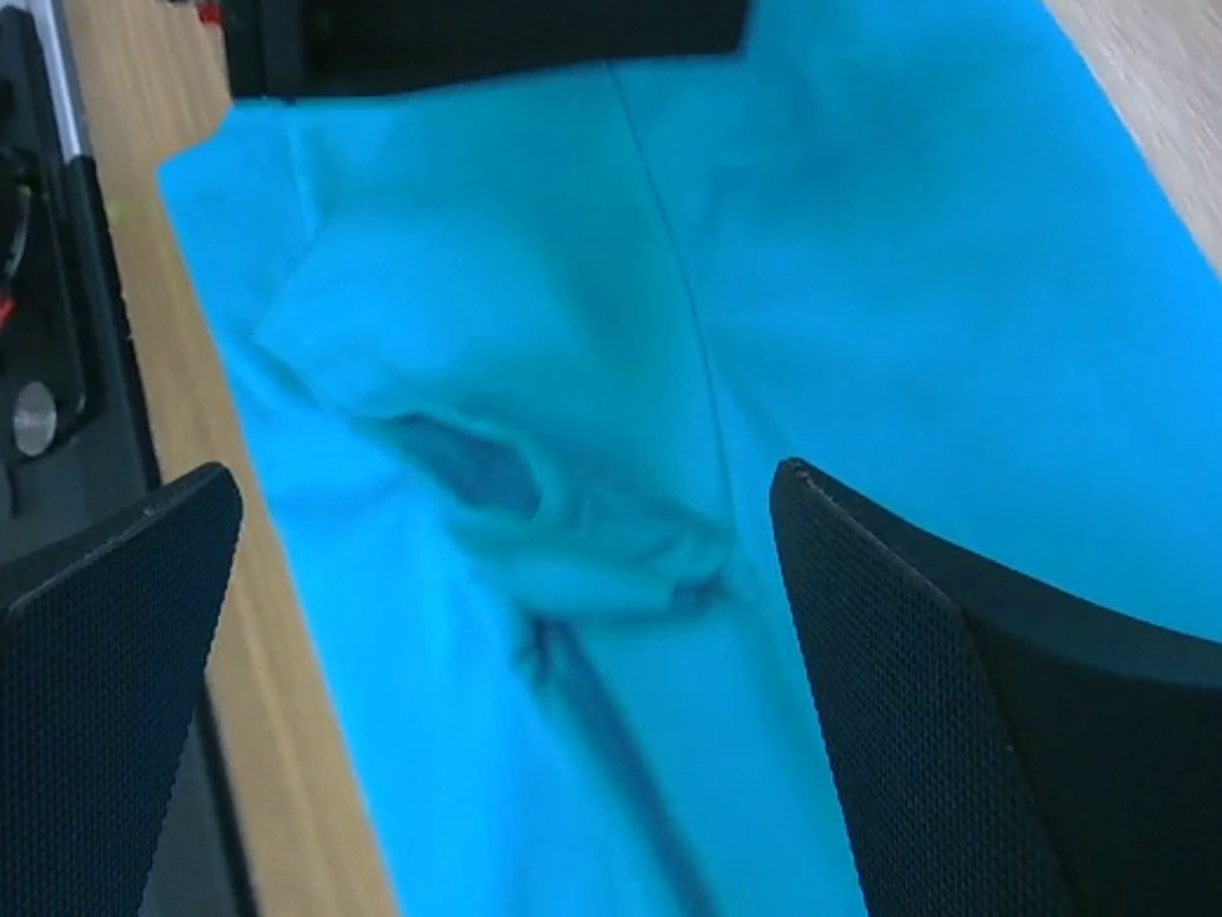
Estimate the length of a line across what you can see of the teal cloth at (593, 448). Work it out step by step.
Actual span ≈ 24.2 cm
Endpoints: (309, 625), (1117, 124)
Span in the image = √((1117 - 309)² + (625 - 124)²) = 951 px
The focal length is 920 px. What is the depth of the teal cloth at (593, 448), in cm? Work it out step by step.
Distance = focal length × actual span / span in the image = 920 × 24.2 / 951 = 23.4 cm
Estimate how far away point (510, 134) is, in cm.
24.8
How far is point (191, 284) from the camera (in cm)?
33.3
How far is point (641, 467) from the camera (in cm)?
22.0
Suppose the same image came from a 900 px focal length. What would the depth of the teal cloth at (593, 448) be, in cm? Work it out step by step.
Distance = focal length × actual span / span in the image = 900 × 24.2 / 951 = 22.9 cm
